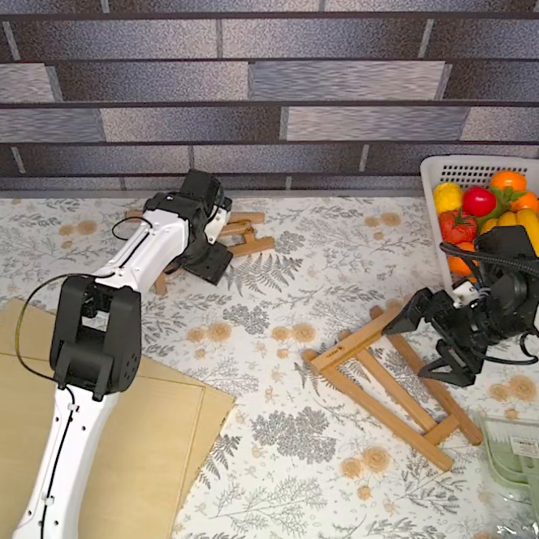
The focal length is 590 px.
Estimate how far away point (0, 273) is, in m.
1.11
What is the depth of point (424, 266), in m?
1.12
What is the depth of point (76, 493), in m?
0.68
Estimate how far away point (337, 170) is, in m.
1.24
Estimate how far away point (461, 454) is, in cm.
89.0
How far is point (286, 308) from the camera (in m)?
1.06
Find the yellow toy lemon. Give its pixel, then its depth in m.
(447, 198), 1.140 m
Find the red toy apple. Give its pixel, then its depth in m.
(479, 201), 1.090 m
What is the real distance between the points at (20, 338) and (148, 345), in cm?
39.1
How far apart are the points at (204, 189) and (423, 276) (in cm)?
46.1
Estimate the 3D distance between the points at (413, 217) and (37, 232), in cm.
76.0
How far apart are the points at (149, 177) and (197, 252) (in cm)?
34.0
